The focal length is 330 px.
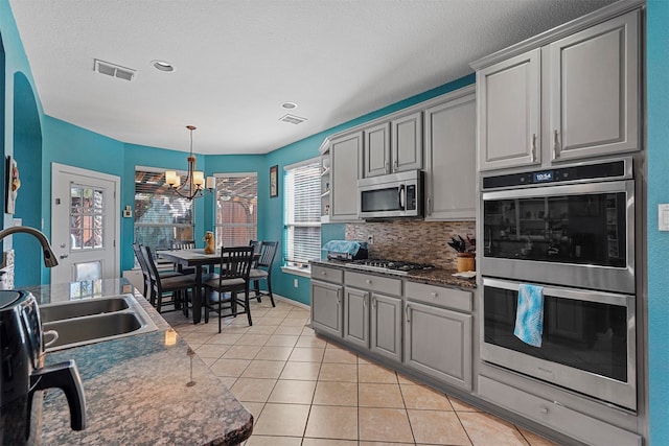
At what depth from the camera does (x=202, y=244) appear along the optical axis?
5805 mm

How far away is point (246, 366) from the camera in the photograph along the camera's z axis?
288 cm

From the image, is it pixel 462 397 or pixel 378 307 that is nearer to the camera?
pixel 462 397

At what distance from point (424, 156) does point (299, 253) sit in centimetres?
275

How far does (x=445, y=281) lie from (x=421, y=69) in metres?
1.72

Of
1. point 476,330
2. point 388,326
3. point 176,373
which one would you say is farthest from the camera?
point 388,326

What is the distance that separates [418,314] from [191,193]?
3.56 metres

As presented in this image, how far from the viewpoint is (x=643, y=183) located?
157cm

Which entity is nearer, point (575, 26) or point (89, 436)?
point (89, 436)

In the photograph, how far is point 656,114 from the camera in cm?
149

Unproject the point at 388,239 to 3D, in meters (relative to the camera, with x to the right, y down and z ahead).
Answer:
(0.57, 0.18, 3.52)

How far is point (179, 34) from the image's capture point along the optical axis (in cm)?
222

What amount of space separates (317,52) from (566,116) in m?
1.67

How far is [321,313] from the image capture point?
3.49 metres

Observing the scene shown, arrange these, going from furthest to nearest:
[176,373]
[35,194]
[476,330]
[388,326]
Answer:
[35,194], [388,326], [476,330], [176,373]

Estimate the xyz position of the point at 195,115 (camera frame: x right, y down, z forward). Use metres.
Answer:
(-1.59, -1.24, 3.80)

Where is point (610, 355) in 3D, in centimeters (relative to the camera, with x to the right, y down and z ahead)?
(137, 66, 164)

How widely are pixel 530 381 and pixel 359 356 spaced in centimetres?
151

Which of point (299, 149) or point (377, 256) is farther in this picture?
point (299, 149)

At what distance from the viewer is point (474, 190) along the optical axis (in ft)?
8.02

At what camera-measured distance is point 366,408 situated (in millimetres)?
2217

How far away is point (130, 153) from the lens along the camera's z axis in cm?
512

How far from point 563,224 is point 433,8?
1.45 meters
